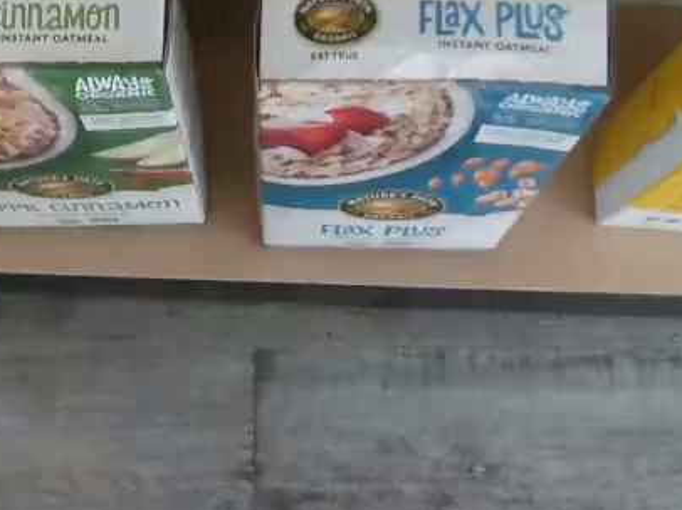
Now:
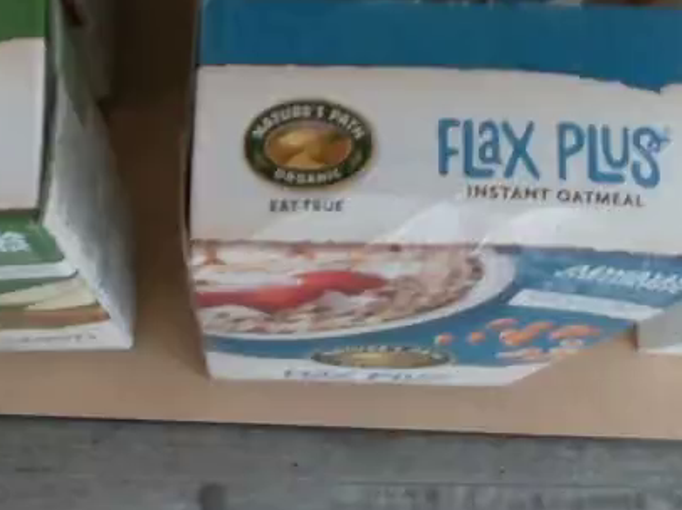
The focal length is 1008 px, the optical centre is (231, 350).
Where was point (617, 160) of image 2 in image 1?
[534, 24]
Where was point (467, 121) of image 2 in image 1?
[438, 0]
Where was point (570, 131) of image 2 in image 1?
[504, 6]
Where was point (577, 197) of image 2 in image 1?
[508, 47]
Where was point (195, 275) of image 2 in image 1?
[262, 110]
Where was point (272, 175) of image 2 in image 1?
[312, 36]
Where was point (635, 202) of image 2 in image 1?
[546, 50]
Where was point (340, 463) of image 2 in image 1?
[366, 332]
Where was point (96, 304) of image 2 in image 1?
[186, 163]
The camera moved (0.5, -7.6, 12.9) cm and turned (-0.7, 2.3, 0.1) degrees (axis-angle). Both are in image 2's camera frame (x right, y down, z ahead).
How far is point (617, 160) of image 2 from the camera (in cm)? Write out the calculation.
Match in image 1: (534, 24)
Lens distortion: small
Corrected for the turn = (534, 24) rotated by (0.7, -2.3, -0.1) degrees = (491, 14)
Shift in y = 14 - 160 = -146 px
Pixels from centre = 14 - 350 = -336 px
Depth = (focal length · move down - pixels from centre · move ahead) / shift = (1008 · (-7.6) - (-336) · 12.9) / (-146) = (-7660.8 - (-4334.4)) / (-146) = -3326.4 / (-146) = 22.8 cm
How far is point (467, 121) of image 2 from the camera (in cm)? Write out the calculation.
Match in image 1: (438, 0)
Lens distortion: small
Corrected for the turn = (438, 0) rotated by (0.7, -2.3, -0.1) degrees = (396, -12)
Shift in y = -12 - 121 = -133 px
Pixels from centre = -12 - 350 = -362 px
Depth = (focal length · move down - pixels from centre · move ahead) / shift = (1008 · (-7.6) - (-362) · 12.9) / (-133) = (-7660.8 - (-4669.8)) / (-133) = -2991 / (-133) = 22.5 cm
